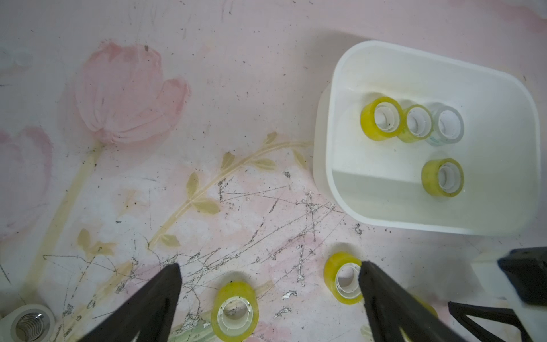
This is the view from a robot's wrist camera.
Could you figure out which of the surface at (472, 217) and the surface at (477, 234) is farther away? surface at (472, 217)
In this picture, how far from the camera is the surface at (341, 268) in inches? 8.4
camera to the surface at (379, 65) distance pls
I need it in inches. 8.2
